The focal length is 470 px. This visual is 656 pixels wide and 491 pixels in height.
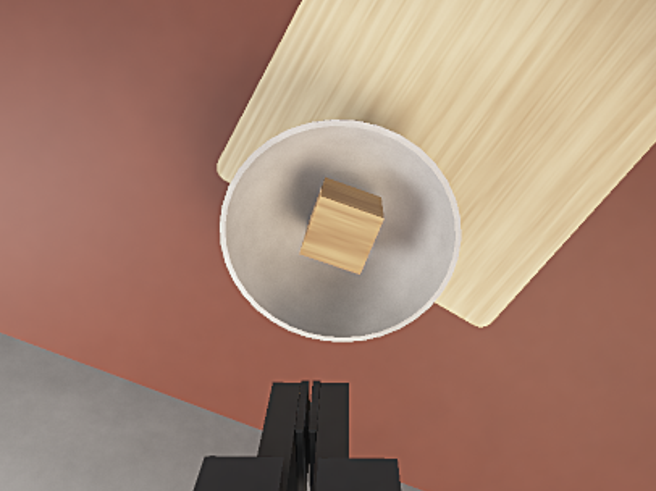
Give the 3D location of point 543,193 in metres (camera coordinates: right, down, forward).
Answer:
(0.137, -0.033, 0.294)

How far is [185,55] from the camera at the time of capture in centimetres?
27.8

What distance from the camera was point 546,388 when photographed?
1.181 feet

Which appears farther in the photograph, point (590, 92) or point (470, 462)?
point (470, 462)

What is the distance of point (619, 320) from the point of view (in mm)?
331

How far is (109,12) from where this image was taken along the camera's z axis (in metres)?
0.27

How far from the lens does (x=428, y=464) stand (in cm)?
40.0

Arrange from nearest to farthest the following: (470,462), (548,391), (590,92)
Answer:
(590,92)
(548,391)
(470,462)

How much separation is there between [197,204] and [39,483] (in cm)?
48.5

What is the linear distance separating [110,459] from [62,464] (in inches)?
2.23

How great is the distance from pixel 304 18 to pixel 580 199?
20.3 cm

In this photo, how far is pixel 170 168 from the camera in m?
0.31

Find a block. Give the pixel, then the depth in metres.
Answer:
(343,226), 0.267 metres

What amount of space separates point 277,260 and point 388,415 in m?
0.17

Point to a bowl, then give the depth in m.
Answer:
(283, 214), 0.303 m

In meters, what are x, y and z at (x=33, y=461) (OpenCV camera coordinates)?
(-0.367, 0.268, 0.597)

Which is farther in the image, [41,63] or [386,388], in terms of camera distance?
[386,388]

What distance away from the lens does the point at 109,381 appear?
740mm

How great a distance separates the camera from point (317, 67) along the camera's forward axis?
272 millimetres
